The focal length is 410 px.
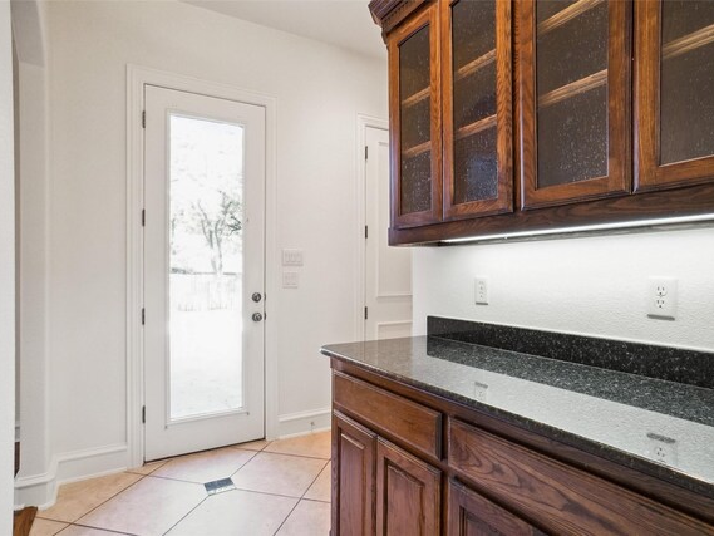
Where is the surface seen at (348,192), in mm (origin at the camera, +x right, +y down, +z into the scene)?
(-71, -591, 3255)

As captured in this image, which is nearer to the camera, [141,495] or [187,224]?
[141,495]

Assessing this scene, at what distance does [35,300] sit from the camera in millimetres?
2082

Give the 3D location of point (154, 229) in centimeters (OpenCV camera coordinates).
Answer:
(-126, -24, 256)

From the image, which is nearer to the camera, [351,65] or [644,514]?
[644,514]

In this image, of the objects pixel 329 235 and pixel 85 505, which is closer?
pixel 85 505

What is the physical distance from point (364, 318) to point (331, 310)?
301mm

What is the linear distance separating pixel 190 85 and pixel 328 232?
1350 mm

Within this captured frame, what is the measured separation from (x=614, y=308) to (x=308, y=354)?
220 cm

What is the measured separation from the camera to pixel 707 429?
2.68ft

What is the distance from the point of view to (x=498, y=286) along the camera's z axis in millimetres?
1663

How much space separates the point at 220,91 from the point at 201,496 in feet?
8.09

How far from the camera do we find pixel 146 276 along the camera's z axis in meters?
2.53

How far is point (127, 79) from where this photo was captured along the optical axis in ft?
8.14

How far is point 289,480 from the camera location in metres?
2.37

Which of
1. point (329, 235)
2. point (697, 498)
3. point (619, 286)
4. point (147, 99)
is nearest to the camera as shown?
point (697, 498)

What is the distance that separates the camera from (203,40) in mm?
2723

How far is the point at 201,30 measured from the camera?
2.71 metres

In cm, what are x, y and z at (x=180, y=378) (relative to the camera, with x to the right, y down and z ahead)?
(-114, 71, 265)

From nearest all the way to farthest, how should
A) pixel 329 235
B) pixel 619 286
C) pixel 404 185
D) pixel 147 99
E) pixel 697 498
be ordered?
pixel 697 498
pixel 619 286
pixel 404 185
pixel 147 99
pixel 329 235

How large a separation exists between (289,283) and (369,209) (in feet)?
2.98

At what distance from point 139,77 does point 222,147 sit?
2.02 feet

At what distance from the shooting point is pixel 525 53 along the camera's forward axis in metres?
1.26
